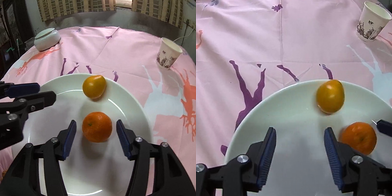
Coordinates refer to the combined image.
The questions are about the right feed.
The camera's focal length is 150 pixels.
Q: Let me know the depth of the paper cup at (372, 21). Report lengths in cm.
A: Depth: 27.0 cm.
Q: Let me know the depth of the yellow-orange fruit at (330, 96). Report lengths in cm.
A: Depth: 17.9 cm.
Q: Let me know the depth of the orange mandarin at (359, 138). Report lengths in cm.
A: Depth: 16.2 cm.
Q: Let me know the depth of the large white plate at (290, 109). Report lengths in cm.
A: Depth: 18.9 cm.
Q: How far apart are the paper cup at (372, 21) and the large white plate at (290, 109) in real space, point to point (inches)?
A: Just about 10.2 in.
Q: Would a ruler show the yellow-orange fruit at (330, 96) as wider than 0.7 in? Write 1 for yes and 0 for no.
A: 1
